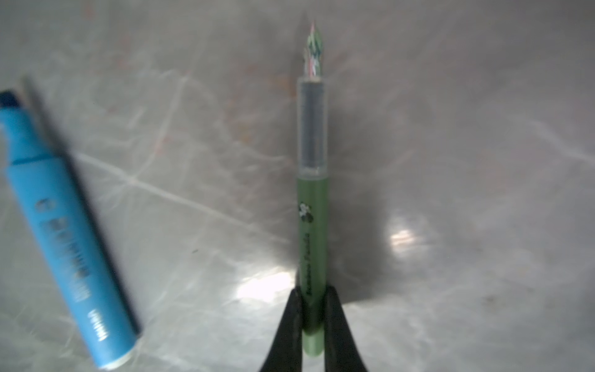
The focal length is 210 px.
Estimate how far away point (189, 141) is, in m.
0.085
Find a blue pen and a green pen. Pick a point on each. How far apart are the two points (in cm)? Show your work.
Blue pen: pixel (71, 243), depth ≈ 9.2 cm
Green pen: pixel (312, 172), depth ≈ 7.7 cm
Offset in the image plane ≈ 11.1 cm
Depth offset = 9.2 − 7.7 = 1.5 cm
Total distance = √(offset in the image plane² + depth offset²) = √(11.1² + 1.5²) = 11.2 cm
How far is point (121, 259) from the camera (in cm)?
10.3
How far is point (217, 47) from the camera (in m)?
0.075
